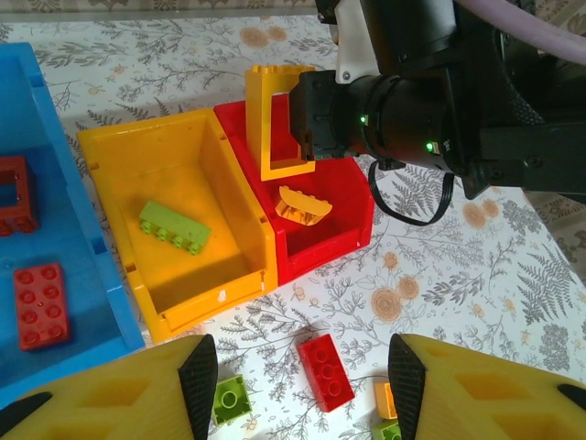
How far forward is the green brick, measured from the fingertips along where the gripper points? 22.4 cm
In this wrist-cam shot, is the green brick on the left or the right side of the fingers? left
